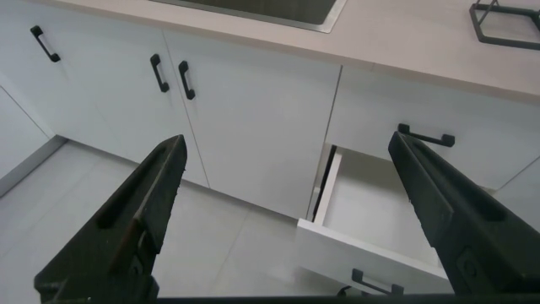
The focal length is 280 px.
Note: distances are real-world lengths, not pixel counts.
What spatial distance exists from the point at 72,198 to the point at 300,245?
999 millimetres

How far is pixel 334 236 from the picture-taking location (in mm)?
522

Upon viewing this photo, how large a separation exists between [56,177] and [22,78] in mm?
419

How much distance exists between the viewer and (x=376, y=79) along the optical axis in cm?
46.9

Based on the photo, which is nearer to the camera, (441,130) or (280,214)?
(441,130)

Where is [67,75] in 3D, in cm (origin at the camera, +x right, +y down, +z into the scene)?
(-61.1, -24.6, 83.7)

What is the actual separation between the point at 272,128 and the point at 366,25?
0.293 m

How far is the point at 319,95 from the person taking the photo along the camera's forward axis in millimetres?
541

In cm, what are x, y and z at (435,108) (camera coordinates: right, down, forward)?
(28.8, -8.2, 46.8)

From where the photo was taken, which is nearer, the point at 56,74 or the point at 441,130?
the point at 441,130

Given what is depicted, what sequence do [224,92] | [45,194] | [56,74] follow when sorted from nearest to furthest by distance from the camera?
1. [224,92]
2. [56,74]
3. [45,194]

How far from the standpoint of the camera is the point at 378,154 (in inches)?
23.34

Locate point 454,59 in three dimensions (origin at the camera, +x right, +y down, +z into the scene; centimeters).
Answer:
(32.3, -16.7, 47.1)

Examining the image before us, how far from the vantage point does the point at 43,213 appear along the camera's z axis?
1070 millimetres

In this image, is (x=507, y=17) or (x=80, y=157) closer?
(x=507, y=17)

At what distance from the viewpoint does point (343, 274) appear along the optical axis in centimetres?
62.5

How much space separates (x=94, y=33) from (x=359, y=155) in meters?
0.777

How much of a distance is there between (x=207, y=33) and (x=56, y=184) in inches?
41.29

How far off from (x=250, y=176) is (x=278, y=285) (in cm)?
39.2

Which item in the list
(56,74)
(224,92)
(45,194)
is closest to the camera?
(224,92)

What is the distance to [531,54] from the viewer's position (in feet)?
1.631

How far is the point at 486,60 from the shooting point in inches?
18.74

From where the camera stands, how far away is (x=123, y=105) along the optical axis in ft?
2.764
